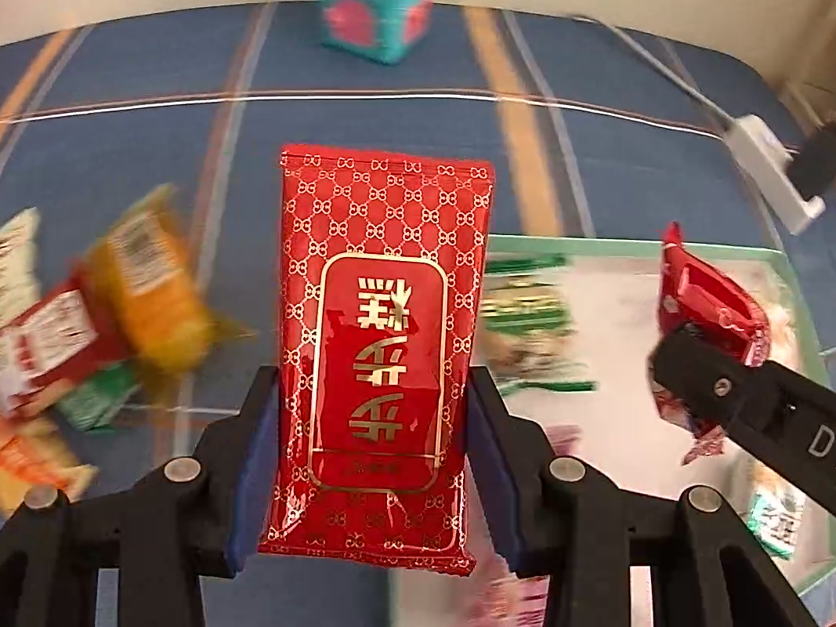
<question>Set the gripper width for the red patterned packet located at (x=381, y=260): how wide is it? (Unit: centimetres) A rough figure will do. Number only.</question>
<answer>5</answer>
